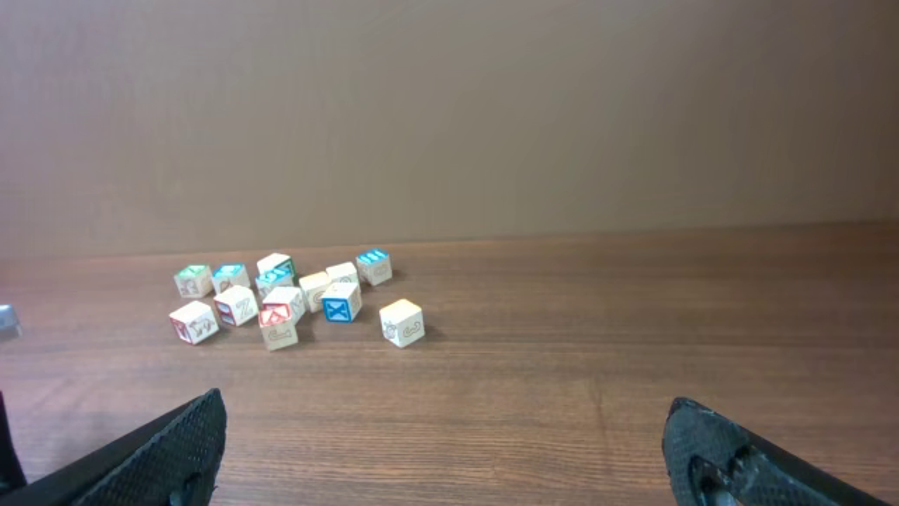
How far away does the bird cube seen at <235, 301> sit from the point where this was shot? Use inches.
The bird cube seen at <235, 301> sits about 18.6 inches away.
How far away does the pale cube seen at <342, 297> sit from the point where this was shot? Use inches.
The pale cube seen at <342, 297> sits about 18.0 inches away.
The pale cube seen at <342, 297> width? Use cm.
About 3.9 centimetres, judging by the image.
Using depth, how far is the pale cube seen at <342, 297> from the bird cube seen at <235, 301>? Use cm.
~11.6 centimetres
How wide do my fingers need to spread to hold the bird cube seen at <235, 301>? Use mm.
I'd say 39 millimetres.
